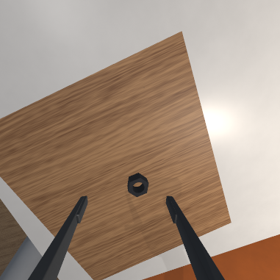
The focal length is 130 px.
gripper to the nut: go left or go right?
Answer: Right.
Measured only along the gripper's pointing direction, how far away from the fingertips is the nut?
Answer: 10.8 centimeters.
